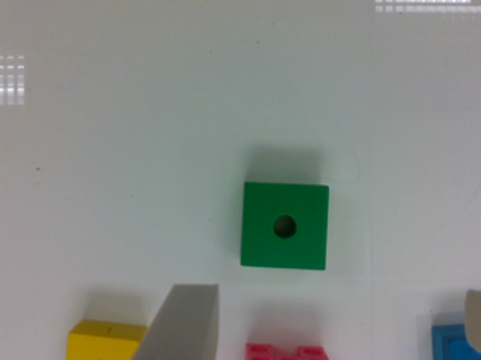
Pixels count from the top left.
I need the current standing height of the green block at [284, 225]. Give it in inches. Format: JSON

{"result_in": 1.2}

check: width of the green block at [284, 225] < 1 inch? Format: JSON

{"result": false}

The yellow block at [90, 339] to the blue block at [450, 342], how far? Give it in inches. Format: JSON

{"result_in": 9.9}

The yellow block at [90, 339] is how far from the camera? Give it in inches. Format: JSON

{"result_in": 12.8}

